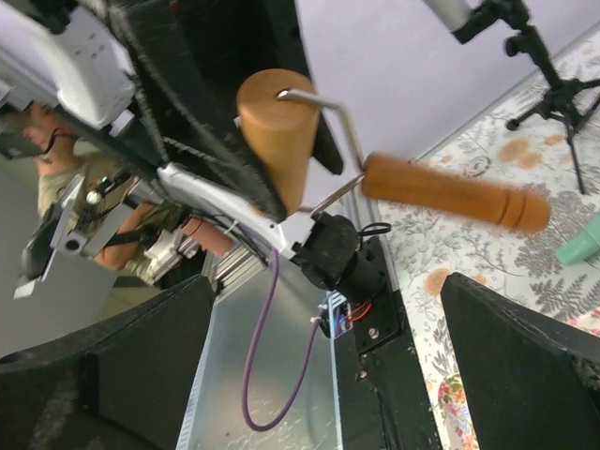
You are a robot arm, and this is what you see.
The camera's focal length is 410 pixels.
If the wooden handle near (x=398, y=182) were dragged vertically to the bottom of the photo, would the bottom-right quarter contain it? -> yes
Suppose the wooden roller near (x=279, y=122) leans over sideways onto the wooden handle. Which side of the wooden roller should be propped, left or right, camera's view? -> right
